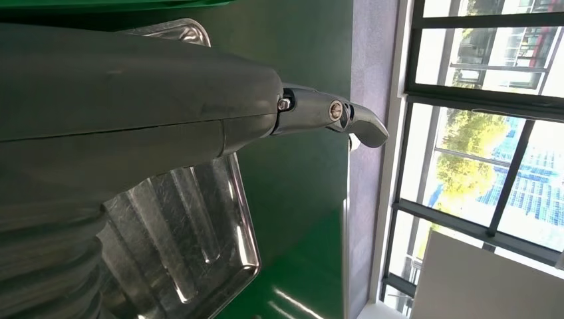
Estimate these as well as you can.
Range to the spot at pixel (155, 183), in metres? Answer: That's 0.283 m.
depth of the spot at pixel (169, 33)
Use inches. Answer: Roughly 9.5 in from the viewpoint.
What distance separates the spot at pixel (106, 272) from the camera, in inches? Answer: 10.5 in from the camera.
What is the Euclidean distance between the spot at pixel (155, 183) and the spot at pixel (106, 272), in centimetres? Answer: ~9.3 cm
